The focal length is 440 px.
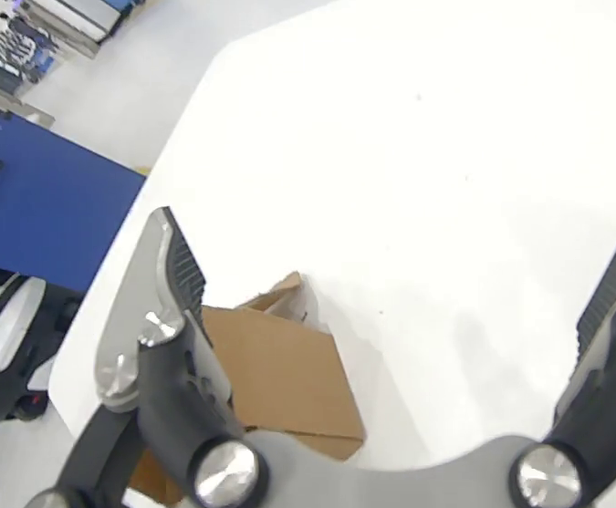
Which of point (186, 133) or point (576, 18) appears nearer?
point (576, 18)

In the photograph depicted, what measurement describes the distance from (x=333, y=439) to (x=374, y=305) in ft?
0.296

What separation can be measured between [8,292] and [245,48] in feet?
7.826

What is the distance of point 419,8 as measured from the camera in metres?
0.407

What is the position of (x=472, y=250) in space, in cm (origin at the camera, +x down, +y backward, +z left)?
(-0.1, -27.4, -10.7)

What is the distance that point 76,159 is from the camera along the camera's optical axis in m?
1.404

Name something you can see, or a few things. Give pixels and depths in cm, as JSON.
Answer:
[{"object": "carton", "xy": [285, 373], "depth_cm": 26.6}]

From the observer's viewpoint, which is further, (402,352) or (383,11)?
(383,11)

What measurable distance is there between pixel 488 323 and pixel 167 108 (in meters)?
3.233

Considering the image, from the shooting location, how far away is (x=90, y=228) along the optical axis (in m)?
1.467

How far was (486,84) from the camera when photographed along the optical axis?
1.019 ft

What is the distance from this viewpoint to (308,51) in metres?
0.532

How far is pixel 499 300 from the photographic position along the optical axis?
0.250m

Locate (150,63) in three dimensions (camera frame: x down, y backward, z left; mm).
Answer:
(-1710, -3964, 1409)

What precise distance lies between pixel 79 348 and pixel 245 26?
2.639m

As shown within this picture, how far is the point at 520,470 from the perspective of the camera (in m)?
0.057

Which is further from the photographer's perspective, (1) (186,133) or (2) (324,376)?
(1) (186,133)

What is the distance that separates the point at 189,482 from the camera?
0.072 metres
